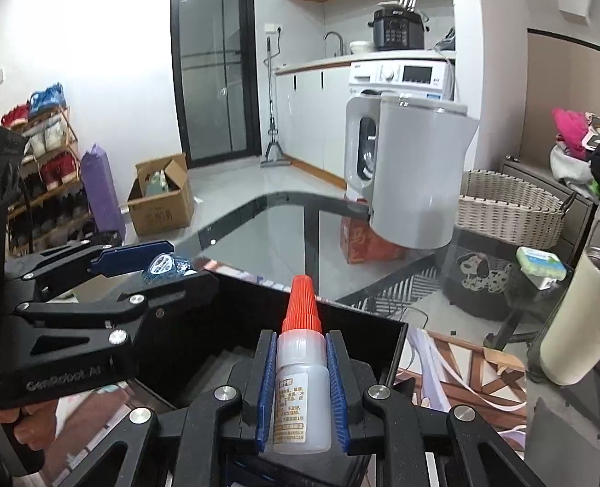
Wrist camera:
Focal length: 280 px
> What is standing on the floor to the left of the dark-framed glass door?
It's an open cardboard box with something inside.
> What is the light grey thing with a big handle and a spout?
A kettle or pitcher
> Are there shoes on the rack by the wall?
Yes, several pairs
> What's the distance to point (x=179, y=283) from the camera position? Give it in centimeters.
13.1
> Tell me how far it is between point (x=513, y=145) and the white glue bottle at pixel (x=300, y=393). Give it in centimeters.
148.2
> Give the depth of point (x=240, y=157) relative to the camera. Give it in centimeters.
248.9
